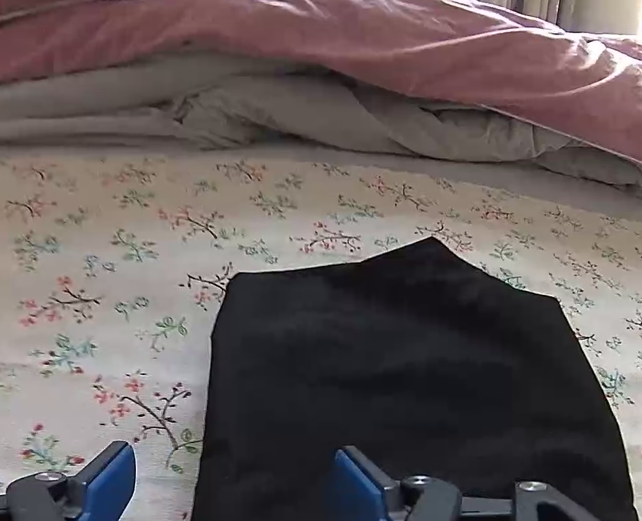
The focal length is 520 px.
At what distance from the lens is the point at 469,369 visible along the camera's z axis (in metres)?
0.273

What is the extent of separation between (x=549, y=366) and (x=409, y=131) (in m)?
0.363

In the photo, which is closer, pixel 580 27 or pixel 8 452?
pixel 8 452

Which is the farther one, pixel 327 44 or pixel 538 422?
pixel 327 44

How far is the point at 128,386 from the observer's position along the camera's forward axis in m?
0.263

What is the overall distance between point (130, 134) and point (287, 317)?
14.53 inches

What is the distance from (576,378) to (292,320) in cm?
17.6

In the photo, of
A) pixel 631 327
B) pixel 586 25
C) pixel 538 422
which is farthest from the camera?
pixel 586 25

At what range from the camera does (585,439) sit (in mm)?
240

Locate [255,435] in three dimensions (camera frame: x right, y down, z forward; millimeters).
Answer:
(-27, 74, 206)

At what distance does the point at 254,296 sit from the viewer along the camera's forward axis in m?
0.301

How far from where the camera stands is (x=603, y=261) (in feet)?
1.570

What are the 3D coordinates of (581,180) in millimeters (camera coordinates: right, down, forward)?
(381, -125, 669)

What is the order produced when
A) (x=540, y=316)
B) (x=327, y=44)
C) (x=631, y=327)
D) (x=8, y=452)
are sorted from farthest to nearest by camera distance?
1. (x=327, y=44)
2. (x=631, y=327)
3. (x=540, y=316)
4. (x=8, y=452)

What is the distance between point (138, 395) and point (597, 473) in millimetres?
254

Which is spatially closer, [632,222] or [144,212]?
[144,212]

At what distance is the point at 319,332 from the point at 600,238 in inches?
16.19

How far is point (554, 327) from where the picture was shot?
31.1 cm

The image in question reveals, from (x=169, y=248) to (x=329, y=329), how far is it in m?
0.158

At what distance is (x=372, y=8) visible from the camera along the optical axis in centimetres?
57.2

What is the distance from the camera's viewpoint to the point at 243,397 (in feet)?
0.735

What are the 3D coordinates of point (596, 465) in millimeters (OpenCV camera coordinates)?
(151, 100, 227)

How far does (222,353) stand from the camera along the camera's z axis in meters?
0.248
